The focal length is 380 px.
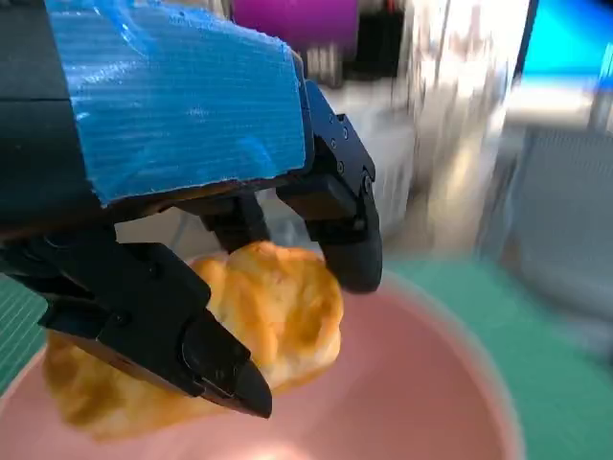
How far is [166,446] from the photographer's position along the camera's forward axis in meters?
0.213

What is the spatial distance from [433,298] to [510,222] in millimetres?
661

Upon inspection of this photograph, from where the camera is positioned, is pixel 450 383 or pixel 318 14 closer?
pixel 450 383

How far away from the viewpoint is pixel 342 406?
0.765ft

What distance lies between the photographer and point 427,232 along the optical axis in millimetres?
1708

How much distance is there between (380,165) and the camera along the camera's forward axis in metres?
1.489

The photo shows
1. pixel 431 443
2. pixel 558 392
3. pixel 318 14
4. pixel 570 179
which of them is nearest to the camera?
pixel 431 443

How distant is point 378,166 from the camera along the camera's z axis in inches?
58.19

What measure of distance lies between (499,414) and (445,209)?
75.38 inches

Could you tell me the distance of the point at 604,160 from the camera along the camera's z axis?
79.0cm

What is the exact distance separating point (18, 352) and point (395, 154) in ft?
4.805

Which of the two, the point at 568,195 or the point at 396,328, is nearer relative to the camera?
the point at 396,328

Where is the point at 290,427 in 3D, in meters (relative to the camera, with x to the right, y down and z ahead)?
(-0.009, 0.121, 0.232)

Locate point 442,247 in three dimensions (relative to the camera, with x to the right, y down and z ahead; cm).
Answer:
(58.0, 6.4, 158.1)

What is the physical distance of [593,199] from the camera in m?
0.830

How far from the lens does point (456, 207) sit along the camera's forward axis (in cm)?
198.3

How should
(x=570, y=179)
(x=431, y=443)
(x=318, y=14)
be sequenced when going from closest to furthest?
(x=431, y=443)
(x=570, y=179)
(x=318, y=14)

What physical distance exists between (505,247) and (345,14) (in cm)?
94.4

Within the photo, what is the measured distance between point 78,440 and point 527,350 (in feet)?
1.058

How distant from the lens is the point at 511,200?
891 millimetres

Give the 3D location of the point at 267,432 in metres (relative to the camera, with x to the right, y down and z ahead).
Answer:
(-0.023, 0.123, 0.230)

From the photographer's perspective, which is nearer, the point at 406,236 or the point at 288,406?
the point at 288,406

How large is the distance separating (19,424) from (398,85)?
156.8 centimetres
